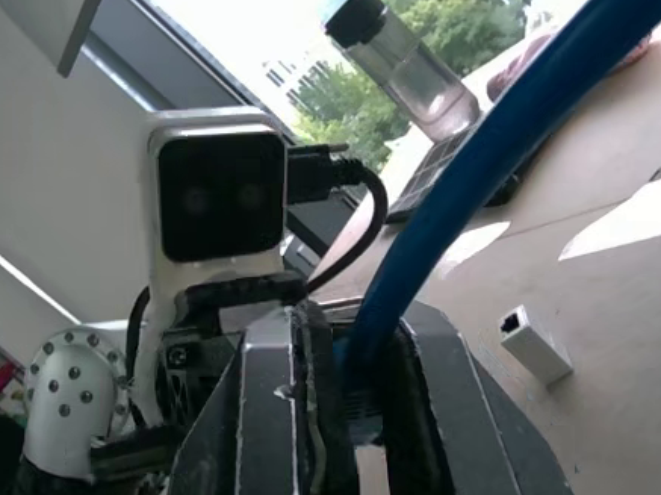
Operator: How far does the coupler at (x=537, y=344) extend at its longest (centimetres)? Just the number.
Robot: 4.2
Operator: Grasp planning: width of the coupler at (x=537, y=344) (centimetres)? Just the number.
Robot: 2.1
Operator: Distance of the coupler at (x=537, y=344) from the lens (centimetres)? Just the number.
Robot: 30.0
